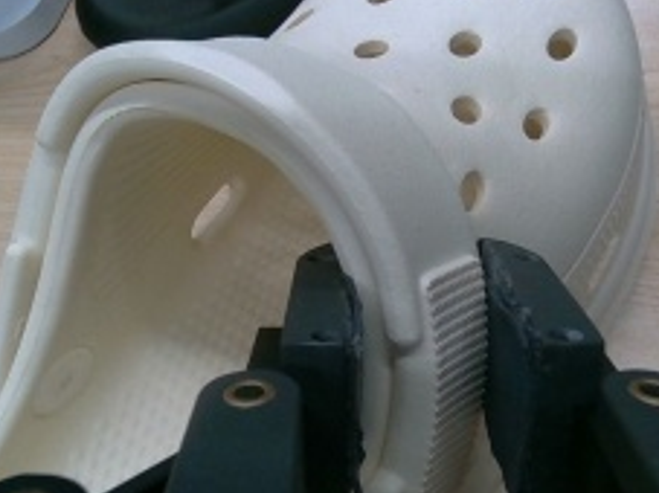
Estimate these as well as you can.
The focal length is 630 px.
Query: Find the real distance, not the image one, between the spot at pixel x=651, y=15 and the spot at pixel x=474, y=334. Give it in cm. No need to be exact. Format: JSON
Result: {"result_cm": 18}
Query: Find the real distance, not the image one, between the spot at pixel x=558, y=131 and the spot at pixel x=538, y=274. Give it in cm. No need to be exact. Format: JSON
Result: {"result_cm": 5}
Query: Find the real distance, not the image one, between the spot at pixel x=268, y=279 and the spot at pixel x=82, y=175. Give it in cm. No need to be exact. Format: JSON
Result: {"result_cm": 7}
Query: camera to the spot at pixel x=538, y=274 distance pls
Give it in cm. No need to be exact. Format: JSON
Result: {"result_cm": 9}
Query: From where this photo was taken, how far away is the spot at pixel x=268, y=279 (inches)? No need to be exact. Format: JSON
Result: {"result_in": 7}
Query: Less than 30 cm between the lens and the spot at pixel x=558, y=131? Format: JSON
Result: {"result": true}
